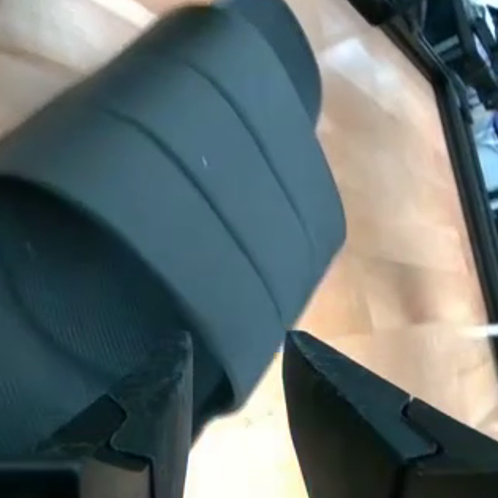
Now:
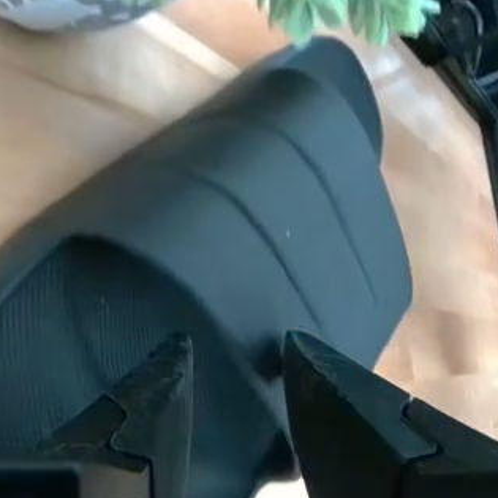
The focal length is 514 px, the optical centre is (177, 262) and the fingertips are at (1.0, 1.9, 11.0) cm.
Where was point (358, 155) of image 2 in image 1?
[277, 93]
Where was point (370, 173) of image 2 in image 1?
[294, 112]
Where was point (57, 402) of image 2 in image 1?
out of view
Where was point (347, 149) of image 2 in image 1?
[264, 85]
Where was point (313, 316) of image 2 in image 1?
[244, 251]
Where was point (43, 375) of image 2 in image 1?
out of view
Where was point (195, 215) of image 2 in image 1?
[110, 149]
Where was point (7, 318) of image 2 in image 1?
out of view
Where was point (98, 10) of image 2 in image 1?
out of view
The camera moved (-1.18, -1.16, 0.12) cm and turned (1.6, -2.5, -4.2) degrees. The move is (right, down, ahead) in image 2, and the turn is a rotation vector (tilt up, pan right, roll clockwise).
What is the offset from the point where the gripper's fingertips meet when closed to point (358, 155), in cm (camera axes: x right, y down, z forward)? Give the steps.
Same point in image 1: (277, 93)
Lens distortion: small
With the camera's turn undone = (277, 93) rotated by (-1.6, 2.5, 4.2) degrees = (311, 116)
Parallax in x = 311 − 358 = -47 px
Pixels from centre = 311 − 177 = 134 px
Depth = (focal length × move right − pixels from centre × move ahead) ÷ parallax = (514 × (-1.18) − 134 × 0.12) ÷ (-47) = (-606.52 − 16.08) ÷ (-47) = -622.6 ÷ (-47) = 13.2 cm
Right of the camera = (x − centre x) × depth ÷ focal length = (358 − 177) × 13.2 ÷ 514 = 4.6 cm
Down from the camera = (y − centre y) × depth ÷ focal length = (155 − 262) × 13.2 ÷ 514 = -2.7 cm
From the fingertips = (right, down, depth) − fingertips = (4.6, -2.7, 13.2) − (1.0, 1.9, 11.0) = (3.6, -4.6, 2.2) cm
Is that point where the fingertips would close? no
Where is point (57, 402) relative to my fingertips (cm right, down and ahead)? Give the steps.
Same point in image 1: out of view, so can't triangulate
Depth ≈ 11.1 cm
Right of the camera = (x − centre x) × depth ÷ focal length = (57 − 177) × 11.1 ÷ 514 = -2.6 cm
Down from the camera = (y − centre y) × depth ÷ focal length = (402 − 262) × 11.1 ÷ 514 = 3.0 cm
From the fingertips = (right, down, depth) − fingertips = (-2.6, 3.0, 11.1) − (1.0, 1.9, 11.0) = (-3.6, 1.1, 0.1) cm
Is that point where the fingertips would close? maybe
